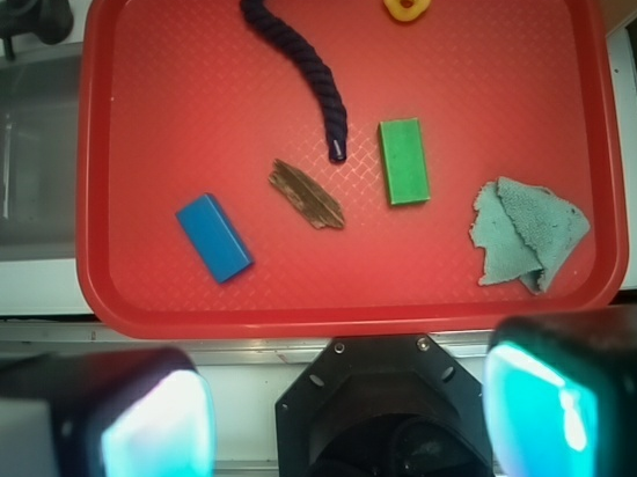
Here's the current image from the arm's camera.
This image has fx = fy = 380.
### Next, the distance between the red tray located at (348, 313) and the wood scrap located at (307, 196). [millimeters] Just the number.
92

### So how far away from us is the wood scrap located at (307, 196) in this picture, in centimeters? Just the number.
28.8

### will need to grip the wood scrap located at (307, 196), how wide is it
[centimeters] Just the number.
2.5

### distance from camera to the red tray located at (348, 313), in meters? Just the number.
0.282

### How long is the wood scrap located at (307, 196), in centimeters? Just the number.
7.0

